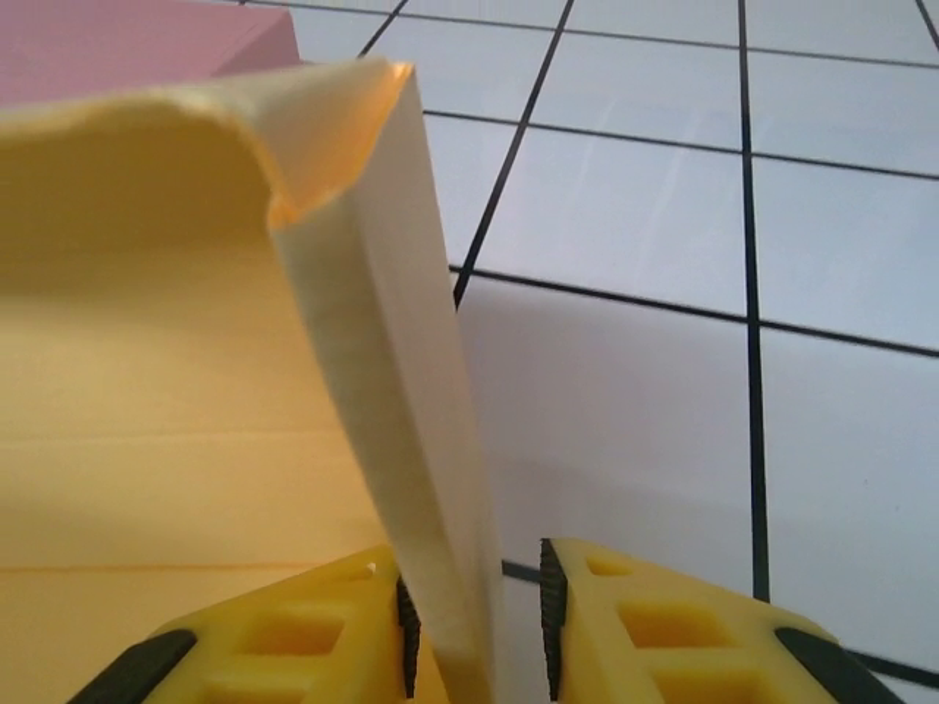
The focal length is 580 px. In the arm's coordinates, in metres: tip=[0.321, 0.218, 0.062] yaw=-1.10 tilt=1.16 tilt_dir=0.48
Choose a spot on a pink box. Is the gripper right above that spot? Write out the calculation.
Pink box: pixel (63, 47)
Where the gripper would land: (487, 652)
Error right in the picture ≈ -0.167 m
Error up in the picture ≈ 0.217 m
Picture right, in the arm's axes = (cos(yaw), sin(yaw)) = (cos(-1.10), sin(-1.10)) = (0.454, -0.891)
Picture up, in the arm's axes = (-sin(yaw), cos(yaw)) = (0.891, 0.454)
Move = error right · picture right + error up · picture up = -0.167 · (0.454, -0.891) + 0.217 · (0.891, 0.454) = (0.118, 0.247) m
Goal = tip + move = (0.321, 0.218) + (0.118, 0.247) = (0.439, 0.465) m
Length of the move = √(0.118² + 0.247²) = 0.274 m
Lined up (within 0.02 m)? 0.274 ≥ 0.02, so no
